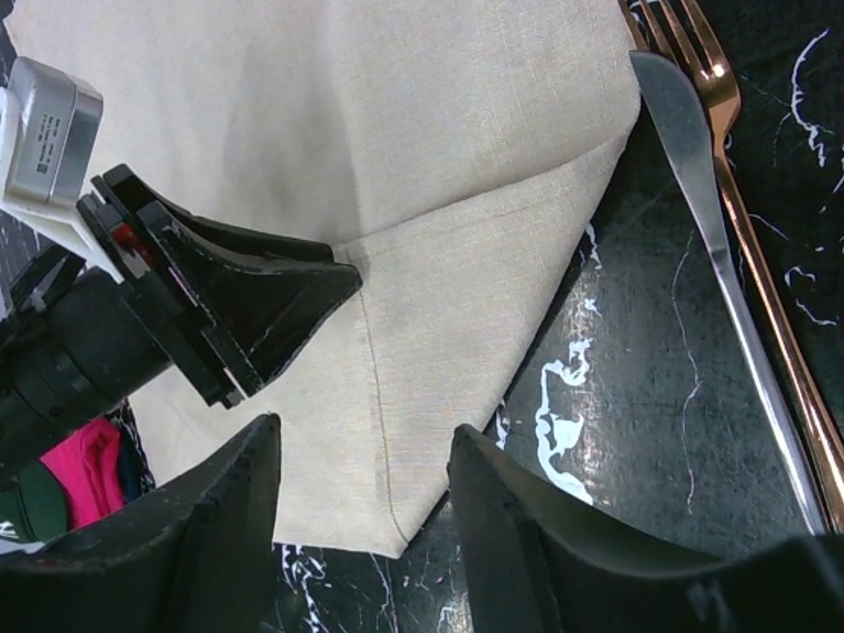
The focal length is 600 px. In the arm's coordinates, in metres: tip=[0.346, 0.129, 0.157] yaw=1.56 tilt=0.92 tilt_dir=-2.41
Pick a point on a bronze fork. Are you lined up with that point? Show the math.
Bronze fork: pixel (712, 75)
Where the gripper would land if it went straight down: (587, 337)
Offset right in the image ≈ 0.038 m
Offset up in the image ≈ 0.098 m
Image right, in the arm's axes = (cos(yaw), sin(yaw)) = (cos(1.56), sin(1.56)) = (0.011, 1.000)
Image up, in the arm's axes = (-sin(yaw), cos(yaw)) = (-1.000, 0.011)
Move = offset right × image right + offset up × image up = 0.038 × (0.011, 1.000) + 0.098 × (-1.000, 0.011) = (-0.098, 0.039) m
Goal = tip + move = (0.346, 0.129) + (-0.098, 0.039) = (0.248, 0.168) m
Distance to move = √((-0.098)² + 0.039²) = 0.105 m
Lined up (within 0.02 m)? 0.105 ≥ 0.02, so no
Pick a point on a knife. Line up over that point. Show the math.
Knife: pixel (671, 97)
Where the gripper would land if it went straight down: (587, 337)
Offset right in the image ≈ 0.025 m
Offset up in the image ≈ 0.092 m
Image right, in the arm's axes = (cos(yaw), sin(yaw)) = (cos(1.56), sin(1.56)) = (0.011, 1.000)
Image up, in the arm's axes = (-sin(yaw), cos(yaw)) = (-1.000, 0.011)
Move = offset right × image right + offset up × image up = 0.025 × (0.011, 1.000) + 0.092 × (-1.000, 0.011) = (-0.092, 0.026) m
Goal = tip + move = (0.346, 0.129) + (-0.092, 0.026) = (0.254, 0.155) m
Distance to move = √((-0.092)² + 0.026²) = 0.096 m
Lined up to begin with (within 0.02 m)? 0.096 ≥ 0.02, so no
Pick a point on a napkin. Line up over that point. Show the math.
Napkin: pixel (431, 131)
Where the gripper would land if it went straight down: (587, 337)
Offset right in the image ≈ -0.080 m
Offset up in the image ≈ 0.089 m
Image right, in the arm's axes = (cos(yaw), sin(yaw)) = (cos(1.56), sin(1.56)) = (0.011, 1.000)
Image up, in the arm's axes = (-sin(yaw), cos(yaw)) = (-1.000, 0.011)
Move = offset right × image right + offset up × image up = -0.080 × (0.011, 1.000) + 0.089 × (-1.000, 0.011) = (-0.090, -0.079) m
Goal = tip + move = (0.346, 0.129) + (-0.090, -0.079) = (0.256, 0.050) m
Distance to move = √((-0.090)² + (-0.079)²) = 0.120 m
Lined up to begin with (within 0.02 m)? 0.120 ≥ 0.02, so no
